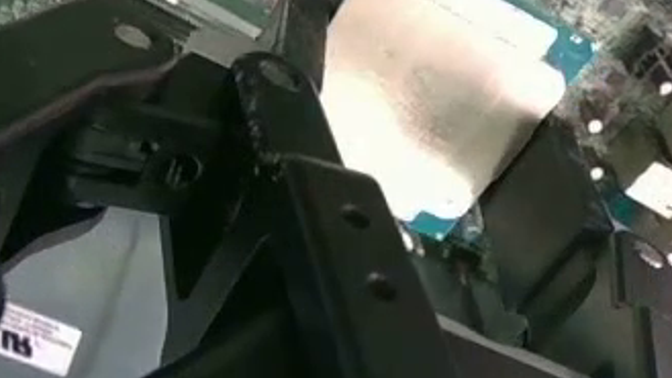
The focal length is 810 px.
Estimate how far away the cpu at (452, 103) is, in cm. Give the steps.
Real span ≈ 4.3 cm
Opposite edges: (329, 21), (520, 148)
Apparent span = √((520 - 329)² + (148 - 21)²) = 229 px
Distance from the camera = focal length × real span / apparent span = 810 × 4.3 / 229 = 15.2 cm
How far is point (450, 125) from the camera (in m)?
0.15
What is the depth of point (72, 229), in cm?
10.2
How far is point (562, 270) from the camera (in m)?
0.13
